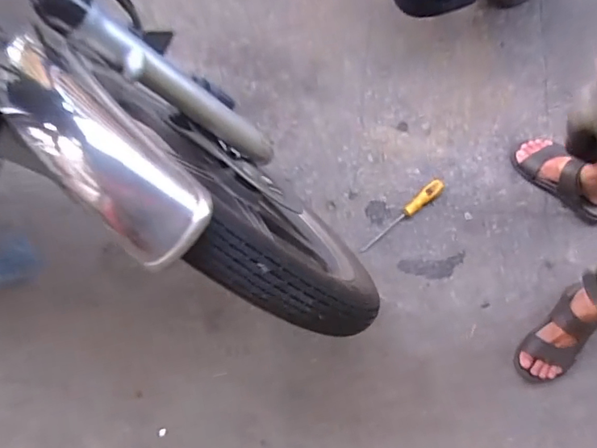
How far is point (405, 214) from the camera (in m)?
1.14
